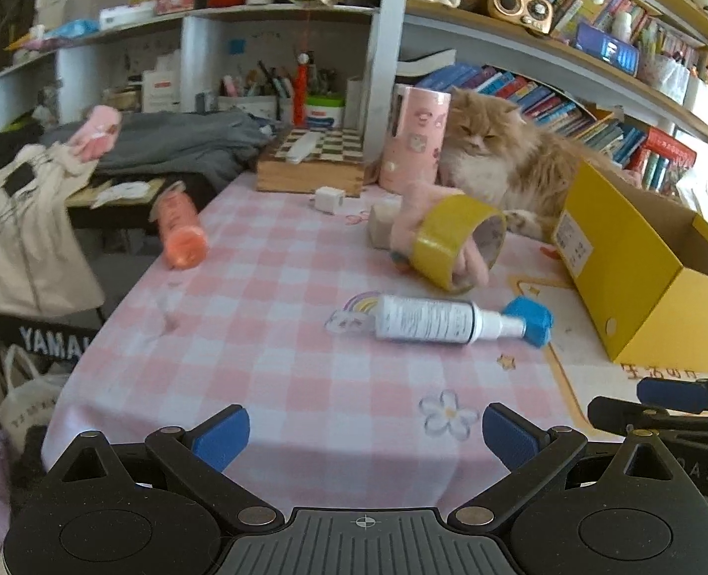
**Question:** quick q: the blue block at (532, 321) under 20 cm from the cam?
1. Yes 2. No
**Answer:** 2.

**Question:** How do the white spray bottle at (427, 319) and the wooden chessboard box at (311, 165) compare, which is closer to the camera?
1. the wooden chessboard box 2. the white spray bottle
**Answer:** 2.

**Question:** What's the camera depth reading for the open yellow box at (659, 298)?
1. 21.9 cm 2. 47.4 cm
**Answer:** 1.

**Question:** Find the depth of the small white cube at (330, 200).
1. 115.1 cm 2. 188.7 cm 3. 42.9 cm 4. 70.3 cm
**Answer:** 3.

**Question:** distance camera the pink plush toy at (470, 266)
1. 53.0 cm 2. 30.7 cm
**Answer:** 2.

